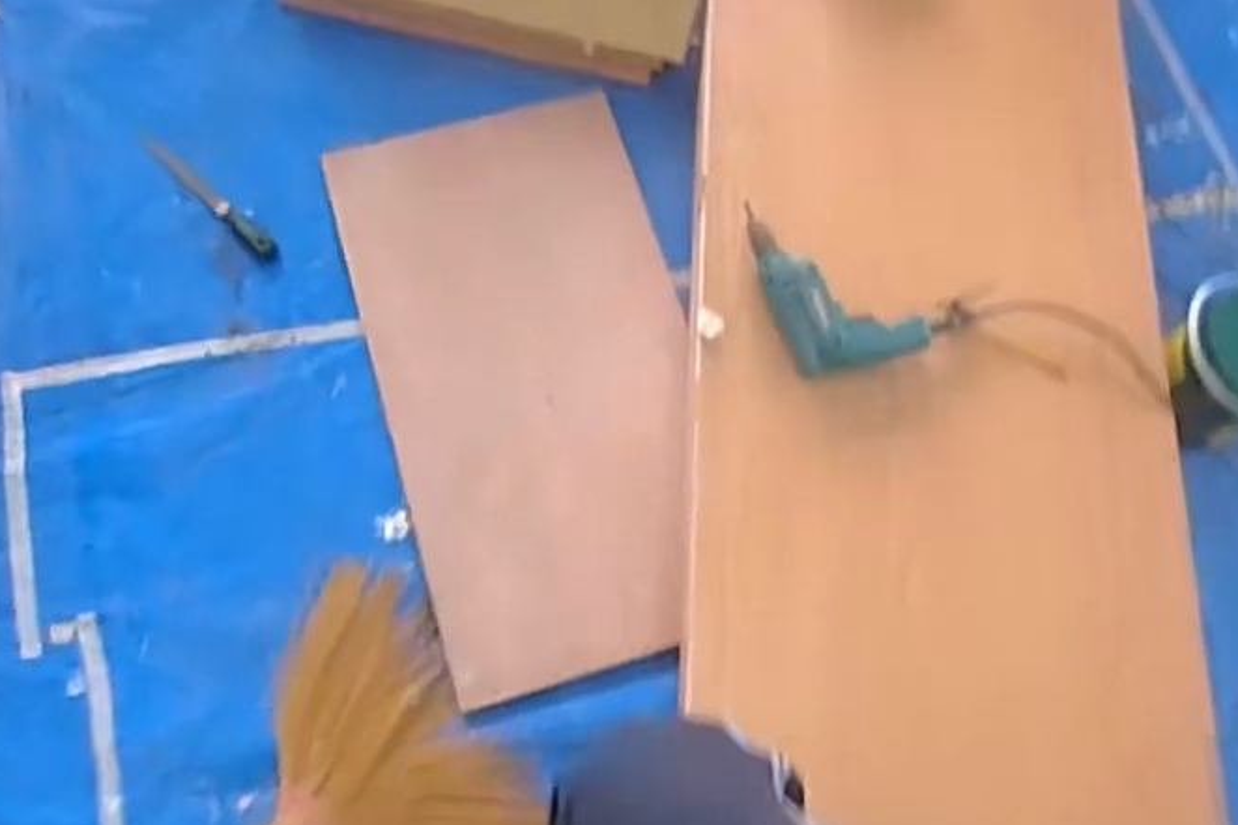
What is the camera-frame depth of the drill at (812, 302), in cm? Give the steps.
Edges: (746, 219), (946, 328)
Actual size across the line of sight ≈ 28.8 cm
Apparent size = √((946 - 746)² + (328 - 219)²) = 228 px
Focal length ≈ 1100 px
Distance = focal length · actual size / apparent size = 1100 · 28.8 / 228 = 138.9 cm
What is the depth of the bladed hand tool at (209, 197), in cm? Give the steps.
Edges: (148, 139), (277, 261)
Actual size across the line of sight ≈ 26.3 cm
Apparent size = √((277 - 148)² + (261 - 139)²) = 178 px
Distance = focal length · actual size / apparent size = 1100 · 26.3 / 178 = 162.5 cm
